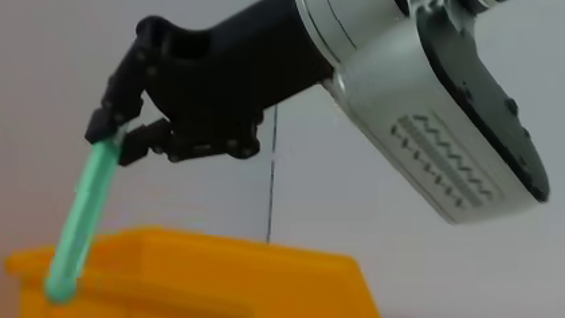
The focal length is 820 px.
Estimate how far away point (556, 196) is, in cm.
80.0
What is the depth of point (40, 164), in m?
0.605
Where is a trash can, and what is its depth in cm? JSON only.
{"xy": [200, 297], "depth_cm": 45.6}
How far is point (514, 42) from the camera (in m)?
0.827
